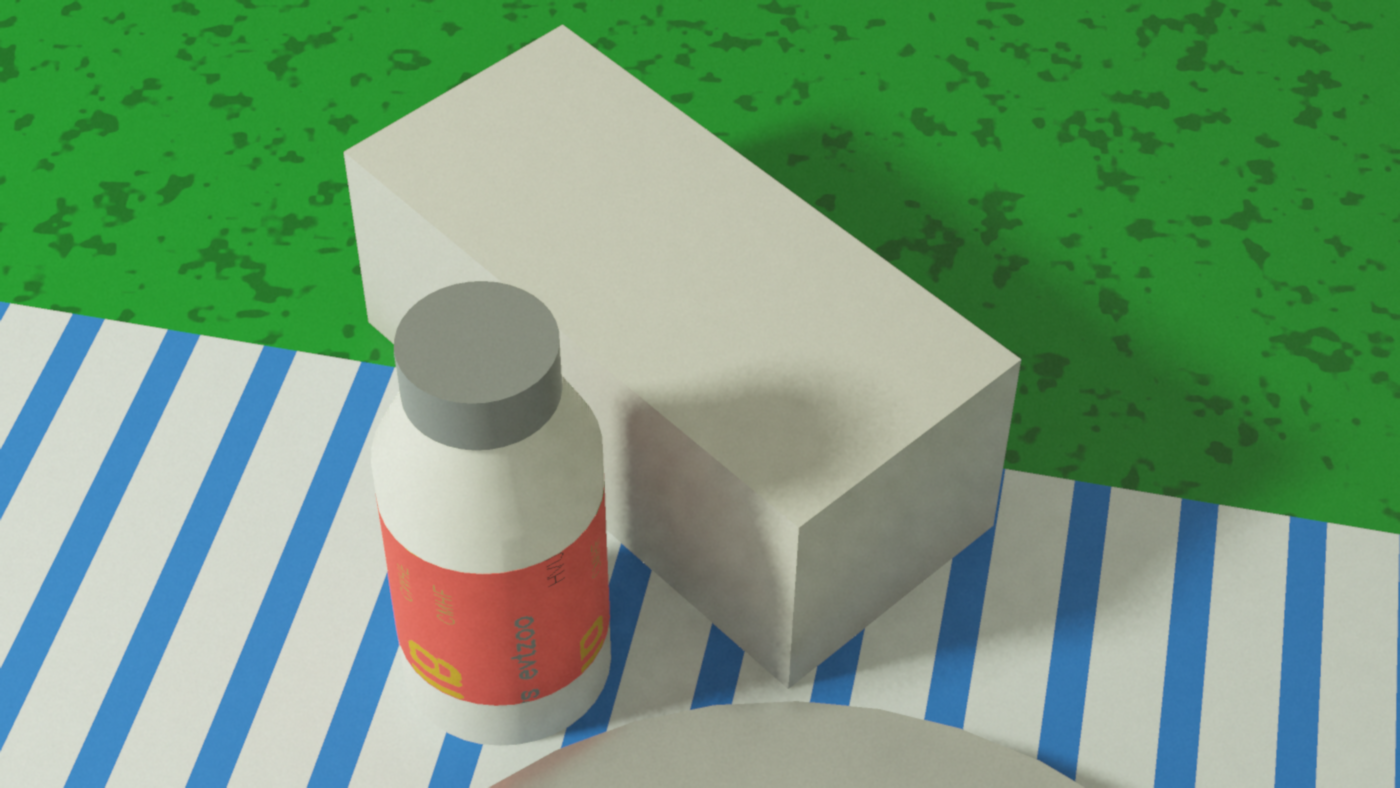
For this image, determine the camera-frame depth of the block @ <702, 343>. 0.480 meters from the camera.
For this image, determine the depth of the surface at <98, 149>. 0.599 meters from the camera.
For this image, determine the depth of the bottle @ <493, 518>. 0.427 meters from the camera.
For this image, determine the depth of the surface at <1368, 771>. 0.479 meters from the camera.
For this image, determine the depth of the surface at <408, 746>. 0.481 meters from the camera.
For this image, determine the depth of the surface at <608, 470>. 0.501 meters from the camera.
